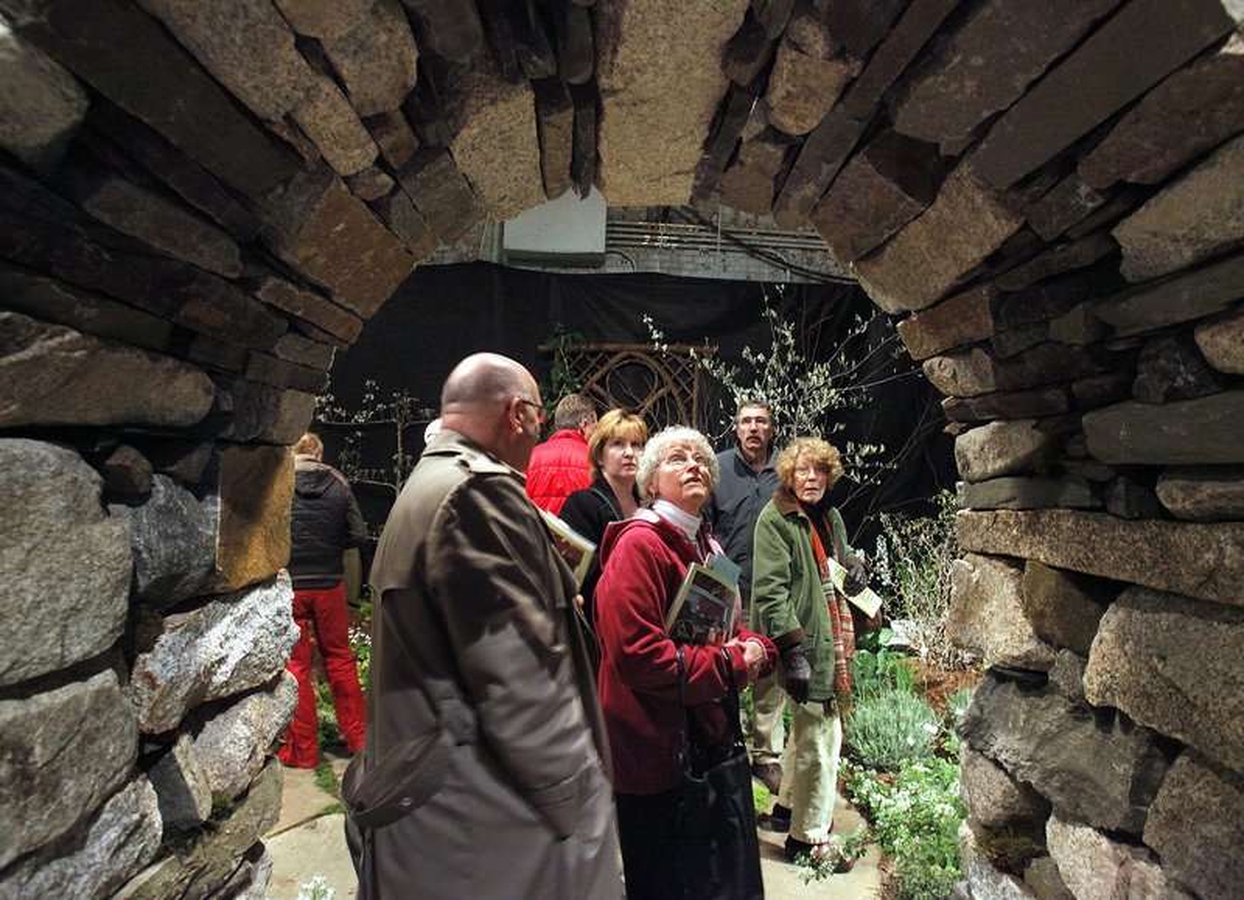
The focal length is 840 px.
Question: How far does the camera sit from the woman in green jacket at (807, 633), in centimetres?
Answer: Approximately 331.5 centimetres

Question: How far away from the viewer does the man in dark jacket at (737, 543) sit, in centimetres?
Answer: Approximately 401.9 centimetres

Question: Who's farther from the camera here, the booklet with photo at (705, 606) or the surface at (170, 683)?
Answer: The booklet with photo at (705, 606)

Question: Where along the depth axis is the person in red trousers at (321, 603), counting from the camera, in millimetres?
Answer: Approximately 4072 millimetres

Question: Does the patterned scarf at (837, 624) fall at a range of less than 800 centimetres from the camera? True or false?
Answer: True

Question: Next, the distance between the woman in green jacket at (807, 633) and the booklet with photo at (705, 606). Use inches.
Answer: Approximately 37.7 inches

